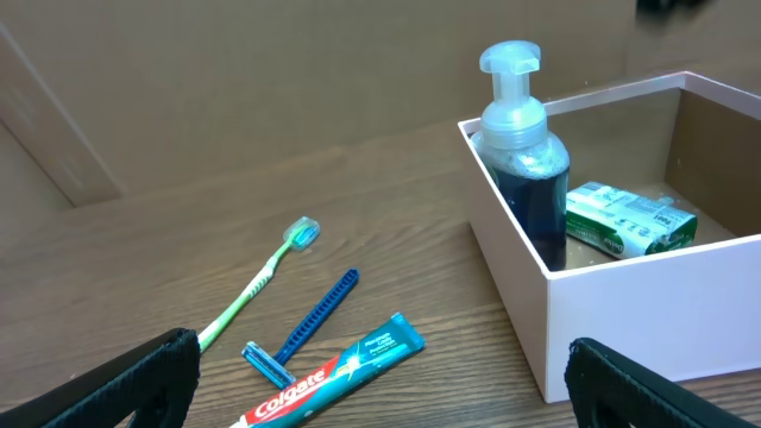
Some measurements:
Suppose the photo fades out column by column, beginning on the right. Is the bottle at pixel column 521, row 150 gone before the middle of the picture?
Yes
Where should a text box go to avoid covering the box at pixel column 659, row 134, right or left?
Left
